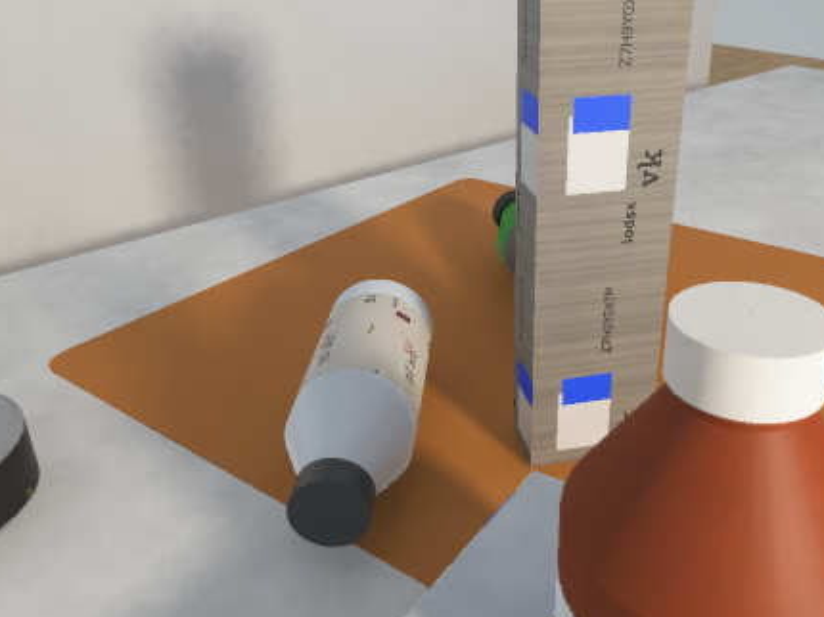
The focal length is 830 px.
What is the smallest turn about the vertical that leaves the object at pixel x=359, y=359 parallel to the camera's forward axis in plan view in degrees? 7 deg
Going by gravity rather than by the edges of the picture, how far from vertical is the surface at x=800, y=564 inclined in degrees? 34 deg
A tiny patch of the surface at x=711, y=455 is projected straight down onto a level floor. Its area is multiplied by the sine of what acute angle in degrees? 34 deg
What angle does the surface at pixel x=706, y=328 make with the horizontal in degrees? 0 deg
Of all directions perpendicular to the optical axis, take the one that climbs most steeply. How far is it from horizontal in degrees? 63 deg
